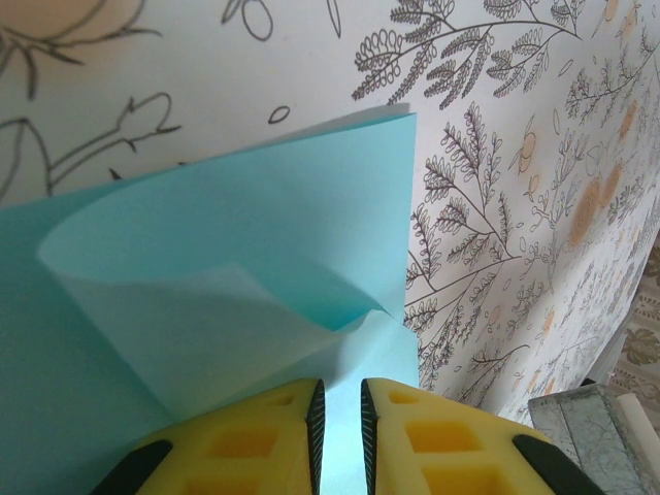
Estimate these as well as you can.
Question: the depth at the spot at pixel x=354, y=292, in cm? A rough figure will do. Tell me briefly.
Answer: The spot at pixel x=354, y=292 is at a depth of 9 centimeters.

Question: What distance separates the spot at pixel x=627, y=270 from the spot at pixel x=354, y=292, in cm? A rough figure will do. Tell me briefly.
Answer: Straight-line distance, the spot at pixel x=627, y=270 to the spot at pixel x=354, y=292: 43 centimeters.

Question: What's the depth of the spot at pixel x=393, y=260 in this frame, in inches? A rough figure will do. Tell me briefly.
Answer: Relative to the camera, the spot at pixel x=393, y=260 sits at a depth of 4 inches.

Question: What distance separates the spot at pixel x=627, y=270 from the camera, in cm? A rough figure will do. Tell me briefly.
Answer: The spot at pixel x=627, y=270 appears at a camera distance of 41 centimeters.

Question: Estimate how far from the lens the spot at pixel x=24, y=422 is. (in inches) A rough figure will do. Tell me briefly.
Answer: In this image, the depth of the spot at pixel x=24, y=422 is roughly 2 inches.

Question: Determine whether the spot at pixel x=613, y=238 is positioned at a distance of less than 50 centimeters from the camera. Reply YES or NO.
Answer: YES

